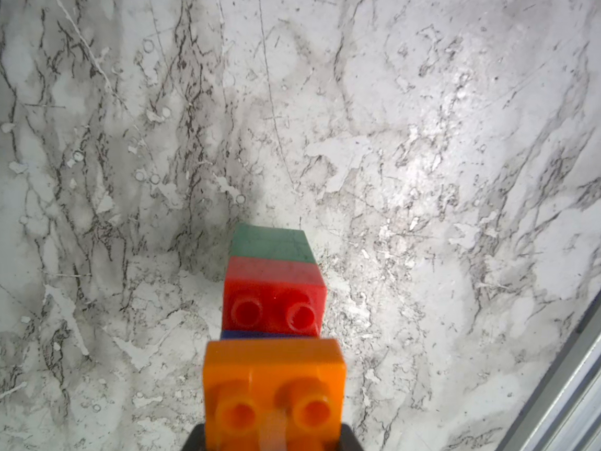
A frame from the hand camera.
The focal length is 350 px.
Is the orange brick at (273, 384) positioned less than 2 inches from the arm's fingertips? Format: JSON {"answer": true}
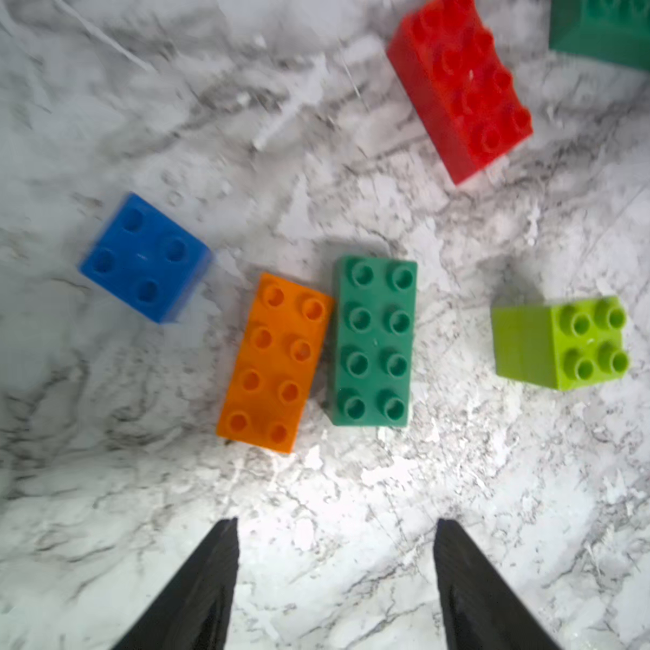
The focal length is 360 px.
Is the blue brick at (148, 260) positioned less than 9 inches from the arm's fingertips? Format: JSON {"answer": true}
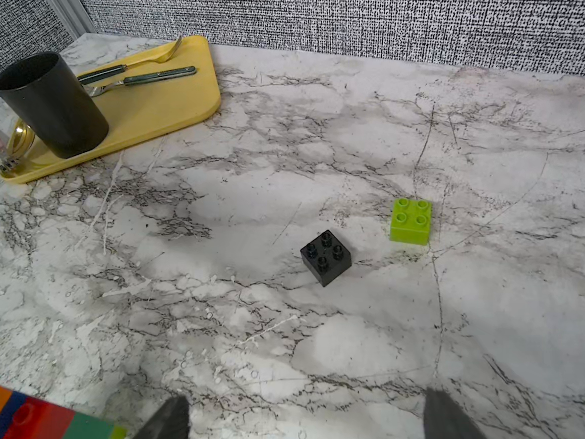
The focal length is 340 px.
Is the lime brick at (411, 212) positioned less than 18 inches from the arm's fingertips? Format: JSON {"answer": true}
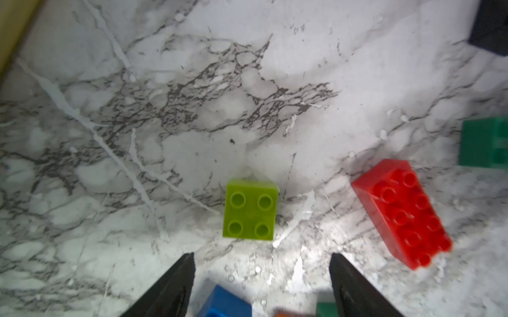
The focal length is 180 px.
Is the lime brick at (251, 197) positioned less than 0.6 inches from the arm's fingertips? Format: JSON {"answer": false}
